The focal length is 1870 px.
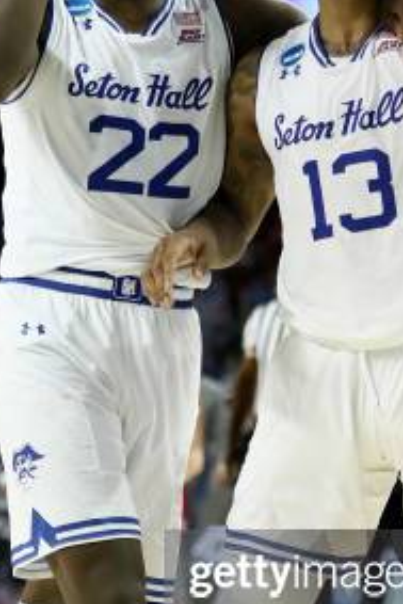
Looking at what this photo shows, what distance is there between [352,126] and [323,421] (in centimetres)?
60

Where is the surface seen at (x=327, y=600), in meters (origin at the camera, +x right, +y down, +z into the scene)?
(0.35, 0.83, 5.17)

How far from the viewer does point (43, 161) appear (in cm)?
388

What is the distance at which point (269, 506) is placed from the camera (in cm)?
378

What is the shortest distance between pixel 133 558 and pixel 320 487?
42 cm

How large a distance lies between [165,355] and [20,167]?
50 centimetres

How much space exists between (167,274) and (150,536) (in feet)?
1.83

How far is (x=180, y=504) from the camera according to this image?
3.97 m

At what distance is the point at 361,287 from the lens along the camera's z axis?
375cm

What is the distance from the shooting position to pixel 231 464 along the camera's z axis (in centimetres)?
828

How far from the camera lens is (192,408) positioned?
3.95 metres

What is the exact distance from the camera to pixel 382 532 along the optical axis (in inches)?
316

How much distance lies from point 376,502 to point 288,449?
0.22 meters

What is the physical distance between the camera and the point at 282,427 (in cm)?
381

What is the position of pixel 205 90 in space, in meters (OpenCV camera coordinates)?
(0.01, -0.45, 4.01)

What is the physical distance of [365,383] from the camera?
12.3 feet

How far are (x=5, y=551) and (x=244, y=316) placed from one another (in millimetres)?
6238

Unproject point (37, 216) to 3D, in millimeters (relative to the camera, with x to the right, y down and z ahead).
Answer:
(-339, -176, 3879)
